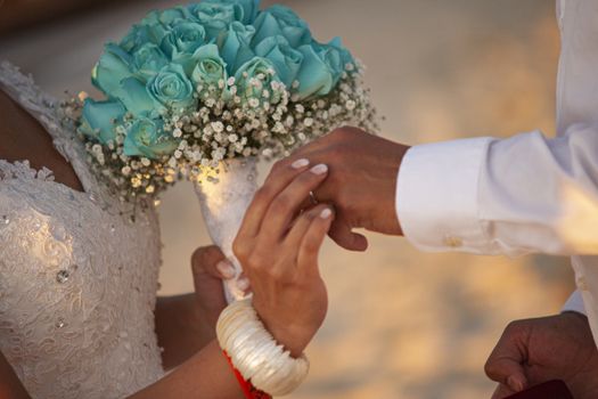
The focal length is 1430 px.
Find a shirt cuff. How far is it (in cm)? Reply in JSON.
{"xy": [442, 195], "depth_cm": 115.2}
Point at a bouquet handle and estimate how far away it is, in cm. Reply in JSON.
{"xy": [228, 209], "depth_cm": 145.0}
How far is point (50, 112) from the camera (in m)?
1.571
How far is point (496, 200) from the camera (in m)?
1.134
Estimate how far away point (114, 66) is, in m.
1.425
